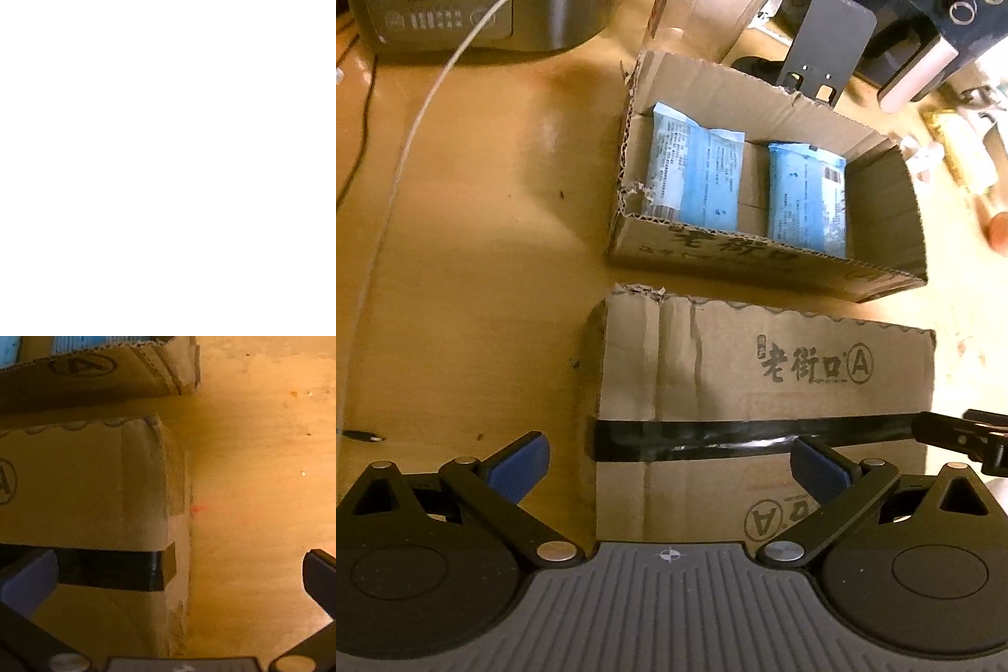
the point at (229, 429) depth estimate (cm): 24.6
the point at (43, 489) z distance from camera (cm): 17.6
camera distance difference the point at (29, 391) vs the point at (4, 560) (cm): 5.2
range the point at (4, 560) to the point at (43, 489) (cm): 4.3
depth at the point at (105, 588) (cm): 16.9
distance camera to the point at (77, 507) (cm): 17.2
